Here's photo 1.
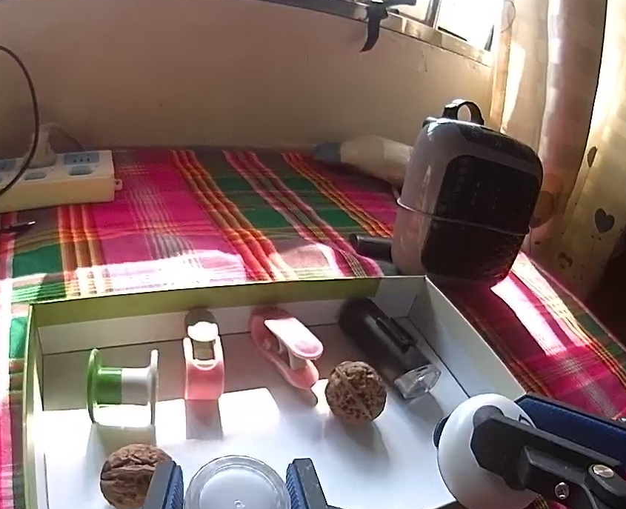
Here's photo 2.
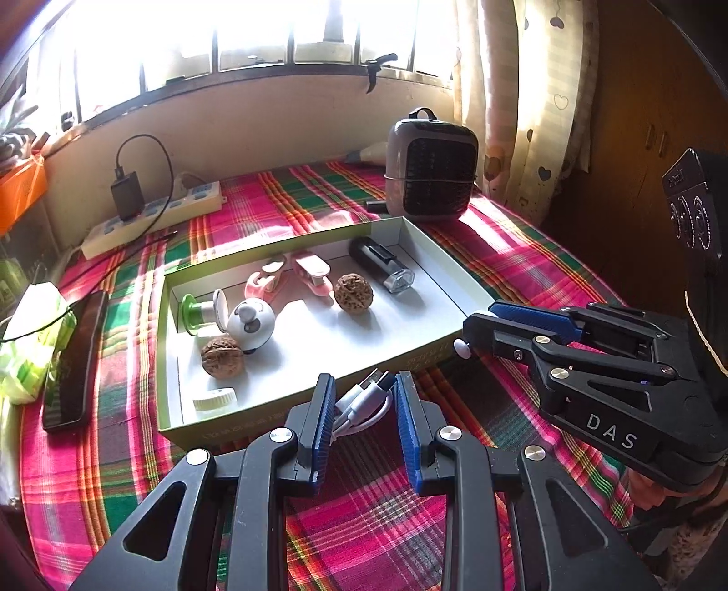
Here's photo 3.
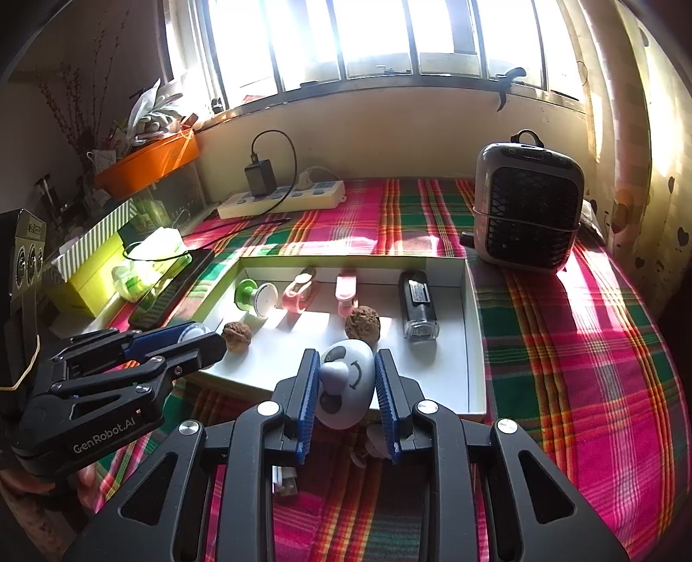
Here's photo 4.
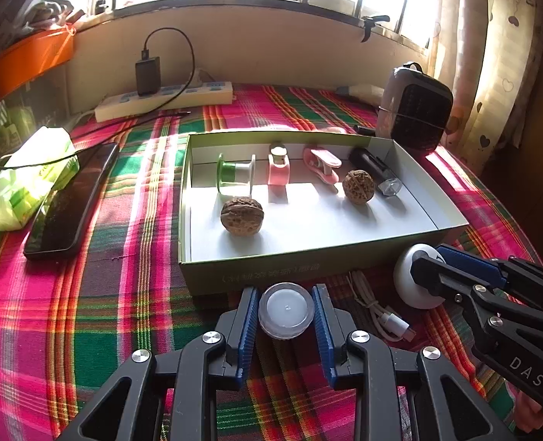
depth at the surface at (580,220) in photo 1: 84.4 centimetres
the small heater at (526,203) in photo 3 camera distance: 19.5 centimetres
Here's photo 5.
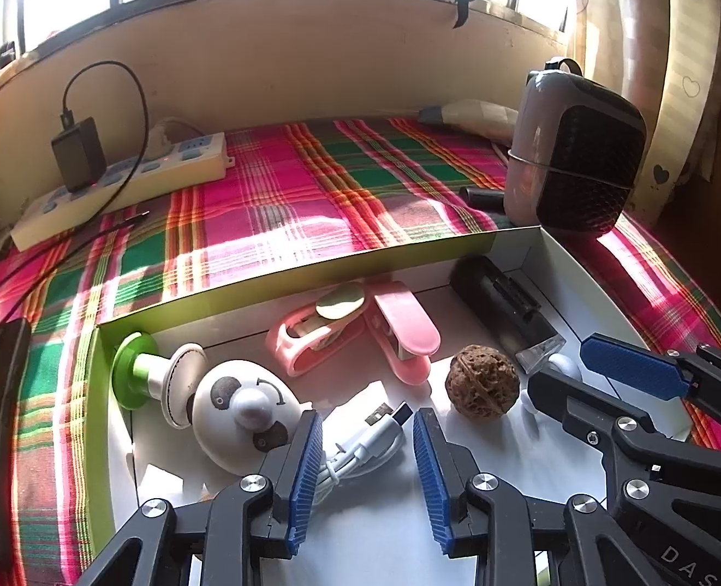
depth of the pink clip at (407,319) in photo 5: 13.7 centimetres
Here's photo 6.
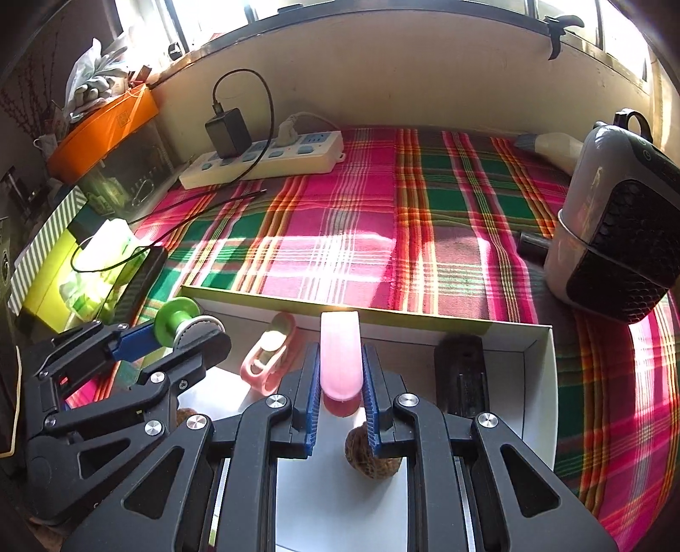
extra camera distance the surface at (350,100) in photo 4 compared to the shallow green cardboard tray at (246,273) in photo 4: 35.4 centimetres
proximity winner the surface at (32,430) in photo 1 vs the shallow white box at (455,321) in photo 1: the surface at (32,430) in photo 1
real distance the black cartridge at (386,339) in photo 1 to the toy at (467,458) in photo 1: 11.9 centimetres
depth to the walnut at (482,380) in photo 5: 11.8 centimetres
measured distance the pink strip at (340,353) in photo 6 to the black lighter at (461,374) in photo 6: 6.3 centimetres
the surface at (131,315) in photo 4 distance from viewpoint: 12.2 centimetres
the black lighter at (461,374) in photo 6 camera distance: 11.4 centimetres
